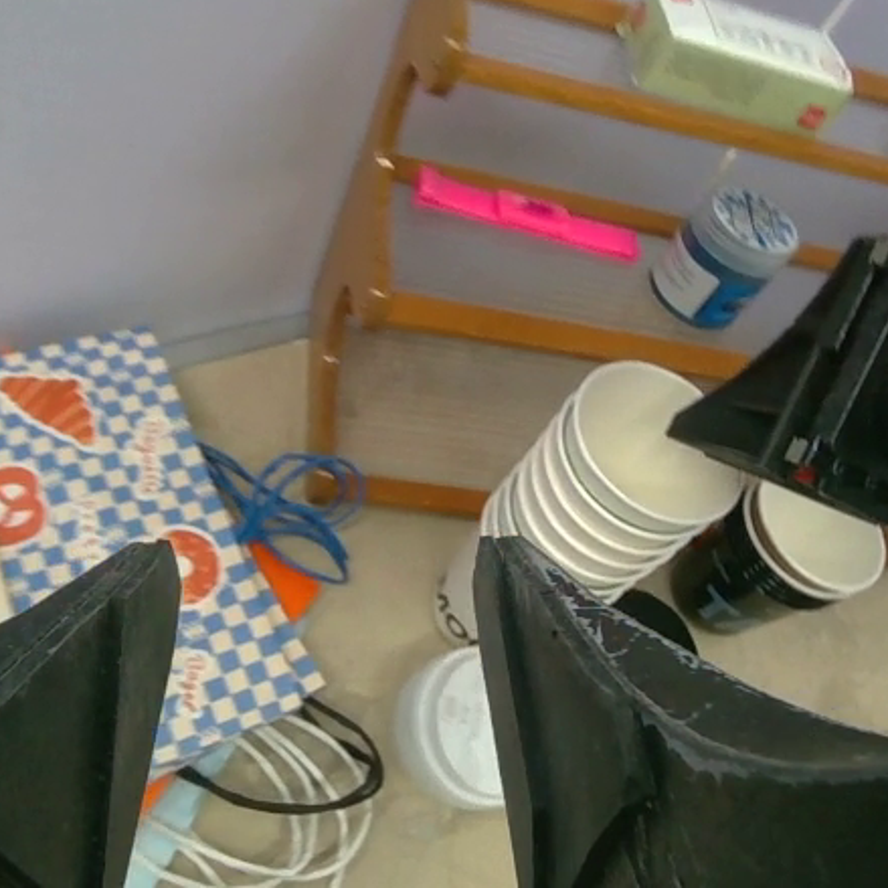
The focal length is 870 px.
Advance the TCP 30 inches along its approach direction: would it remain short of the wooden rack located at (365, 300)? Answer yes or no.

no

